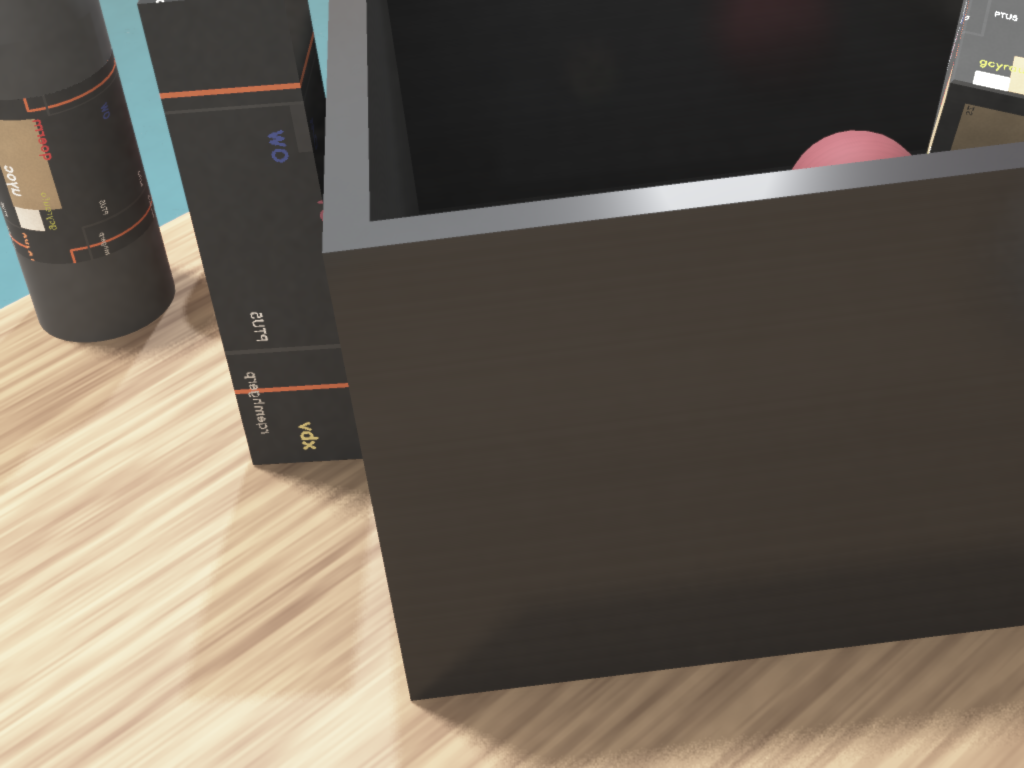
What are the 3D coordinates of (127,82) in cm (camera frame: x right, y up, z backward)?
(-69.2, 54.2, -299.5)

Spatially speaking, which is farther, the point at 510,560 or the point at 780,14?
the point at 780,14

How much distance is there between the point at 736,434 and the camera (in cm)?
47.0

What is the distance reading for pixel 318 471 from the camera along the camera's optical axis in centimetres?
62.1

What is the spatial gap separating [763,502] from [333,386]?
0.183 meters

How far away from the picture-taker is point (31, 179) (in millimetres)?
653

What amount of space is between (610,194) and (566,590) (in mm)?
132

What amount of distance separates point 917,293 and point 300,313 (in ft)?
0.750

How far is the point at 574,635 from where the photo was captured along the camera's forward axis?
51.4cm

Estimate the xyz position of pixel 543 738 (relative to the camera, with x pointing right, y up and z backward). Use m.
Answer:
(0.010, -0.109, -0.510)

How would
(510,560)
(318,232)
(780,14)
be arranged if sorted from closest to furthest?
(510,560)
(318,232)
(780,14)

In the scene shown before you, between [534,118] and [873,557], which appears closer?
[873,557]

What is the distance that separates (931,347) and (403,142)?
0.290m

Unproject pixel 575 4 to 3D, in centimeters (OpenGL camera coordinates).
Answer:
(2.7, 15.9, -69.7)

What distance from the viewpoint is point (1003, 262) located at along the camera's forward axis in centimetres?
44.1

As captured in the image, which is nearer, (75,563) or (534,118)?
(75,563)

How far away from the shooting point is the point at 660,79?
72.1 cm

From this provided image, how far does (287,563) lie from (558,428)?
0.159 meters

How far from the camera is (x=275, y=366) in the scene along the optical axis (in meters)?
0.597

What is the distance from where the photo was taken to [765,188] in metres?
0.427

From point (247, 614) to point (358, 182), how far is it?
0.600ft

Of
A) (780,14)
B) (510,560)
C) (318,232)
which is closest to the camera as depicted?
(510,560)

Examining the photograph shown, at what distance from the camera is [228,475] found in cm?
62.4
